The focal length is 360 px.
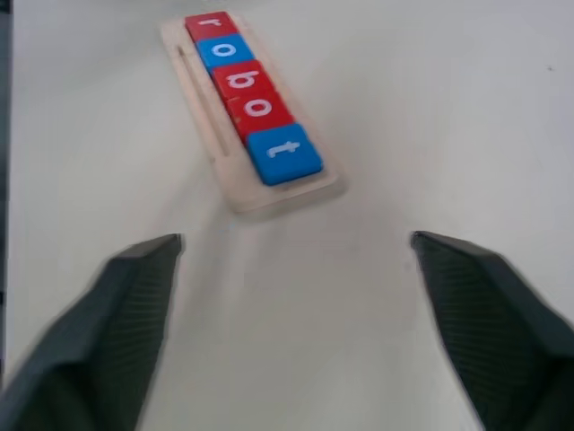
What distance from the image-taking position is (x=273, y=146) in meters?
0.185

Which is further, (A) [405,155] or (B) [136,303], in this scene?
(A) [405,155]

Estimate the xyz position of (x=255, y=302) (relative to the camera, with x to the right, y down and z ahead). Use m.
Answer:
(-0.011, 0.035, 0.144)

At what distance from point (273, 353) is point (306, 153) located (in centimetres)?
9.9

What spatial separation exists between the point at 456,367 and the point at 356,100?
0.171m

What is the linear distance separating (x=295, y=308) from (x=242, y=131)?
10.0 centimetres

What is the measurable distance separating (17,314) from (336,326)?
0.129 m

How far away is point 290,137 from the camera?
0.189m

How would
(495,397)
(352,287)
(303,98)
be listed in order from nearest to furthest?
(495,397) → (352,287) → (303,98)

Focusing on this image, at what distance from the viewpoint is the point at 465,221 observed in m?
0.169

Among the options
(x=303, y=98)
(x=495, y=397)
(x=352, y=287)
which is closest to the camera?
(x=495, y=397)

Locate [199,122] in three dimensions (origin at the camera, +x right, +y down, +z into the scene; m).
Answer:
(-0.047, -0.053, 0.200)

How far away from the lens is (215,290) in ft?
0.480

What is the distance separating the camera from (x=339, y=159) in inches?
7.39

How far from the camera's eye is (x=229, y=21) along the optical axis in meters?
0.255

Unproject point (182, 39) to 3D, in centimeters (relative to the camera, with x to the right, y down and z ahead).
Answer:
(-7.0, -12.3, 24.6)

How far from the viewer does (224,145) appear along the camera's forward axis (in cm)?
19.0

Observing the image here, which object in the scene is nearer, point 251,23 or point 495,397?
point 495,397

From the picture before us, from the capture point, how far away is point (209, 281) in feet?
0.487

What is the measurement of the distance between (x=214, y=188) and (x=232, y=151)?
0.025 m

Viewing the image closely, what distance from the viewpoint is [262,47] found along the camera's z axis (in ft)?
0.800
